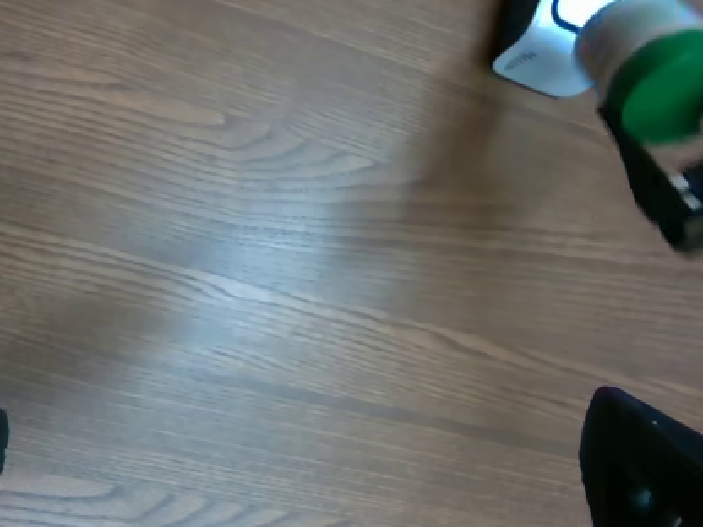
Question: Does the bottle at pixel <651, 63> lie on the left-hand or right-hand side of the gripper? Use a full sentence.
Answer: For alignment with the bottle at pixel <651, 63>, the direction of travel is right.

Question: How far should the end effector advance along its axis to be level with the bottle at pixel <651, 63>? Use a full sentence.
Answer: The approach depth from the fingertips to the bottle at pixel <651, 63> is about 9.3 inches.

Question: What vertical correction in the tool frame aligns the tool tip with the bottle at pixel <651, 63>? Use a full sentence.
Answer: In the gripper frame, the bottle at pixel <651, 63>'s up/down displacement from the approach line is 0.8 inches up.

